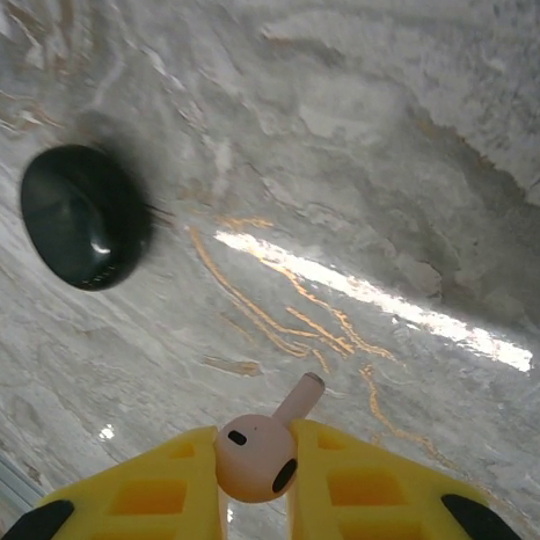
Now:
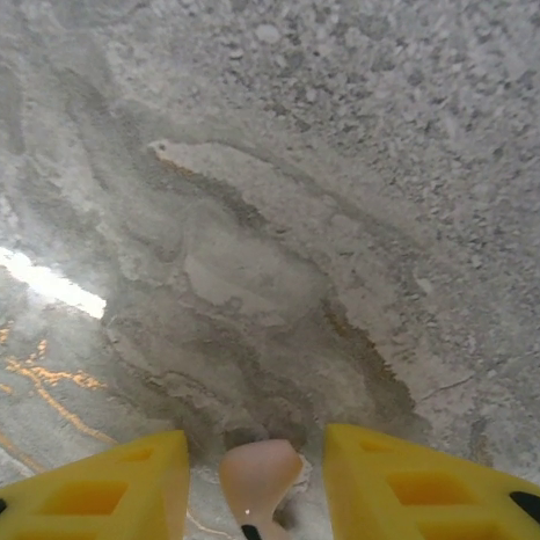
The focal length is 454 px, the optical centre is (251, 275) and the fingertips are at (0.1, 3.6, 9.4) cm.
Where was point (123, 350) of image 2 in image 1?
[276, 192]
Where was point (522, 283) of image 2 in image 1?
out of view
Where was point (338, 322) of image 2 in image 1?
[426, 126]
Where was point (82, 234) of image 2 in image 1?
[236, 111]
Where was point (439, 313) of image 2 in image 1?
[522, 88]
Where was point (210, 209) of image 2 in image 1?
[305, 62]
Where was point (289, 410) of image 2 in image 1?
[405, 220]
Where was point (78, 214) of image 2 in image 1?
[231, 98]
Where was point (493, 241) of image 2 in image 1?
out of view
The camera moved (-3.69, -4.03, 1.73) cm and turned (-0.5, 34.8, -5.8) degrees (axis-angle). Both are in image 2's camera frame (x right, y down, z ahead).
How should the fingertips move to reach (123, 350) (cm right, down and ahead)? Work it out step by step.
In image 1: (276, 192)
Lens distortion: small
Corrected for the turn = (276, 192) rotated by (0.5, -34.8, 5.8) degrees = (-17, 161)
Shift in y = 161 - 350 = -189 px
Pixels from centre = 161 - 275 = -114 px
Depth = (focal length * move down - pixels from centre * move ahead) / shift = (454 * (-4.03) - (-114) * 1.73) / (-189) = (-1829.62 - (-197.22)) / (-189) = -1632.4 / (-189) = 8.6 cm
Right of the camera = (x - centre x) * depth / focal length = (123 - 251) * 8.6 / 454 = -2.4 cm
Down from the camera = (y - centre y) * depth / focal length = (350 - 275) * 8.6 / 454 = 1.4 cm
Offset = (right, down, depth) - fingertips = (-2.4, 1.4, 8.6) - (0.1, 3.6, 9.4) = (-2.5, -2.2, -0.8) cm
If I closed now, would that point be between the fingertips? no
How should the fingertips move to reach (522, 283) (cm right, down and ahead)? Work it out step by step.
In image 1: out of view, so can't triangulate
Depth by eye: about 7.8 cm
Right of the camera = (x - centre x) * depth / focal length = (522 - 251) * 7.8 / 454 = 4.7 cm
Down from the camera = (y - centre y) * depth / focal length = (283 - 275) * 7.8 / 454 = 0.1 cm
Offset = (right, down, depth) - fingertips = (4.7, 0.1, 7.8) - (0.1, 3.6, 9.4) = (4.6, -3.5, -1.6) cm
If I closed now, would that point be between the fingertips? no
